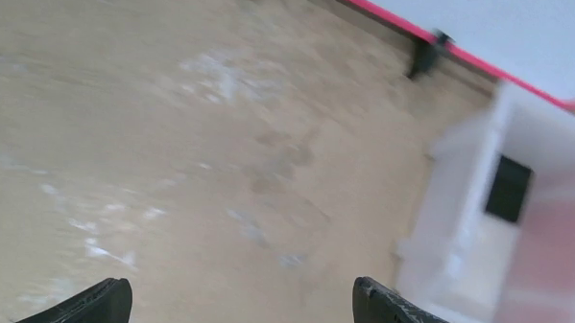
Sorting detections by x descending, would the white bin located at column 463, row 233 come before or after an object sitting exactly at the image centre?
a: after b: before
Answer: b
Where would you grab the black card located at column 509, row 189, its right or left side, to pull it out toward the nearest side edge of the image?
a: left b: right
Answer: b
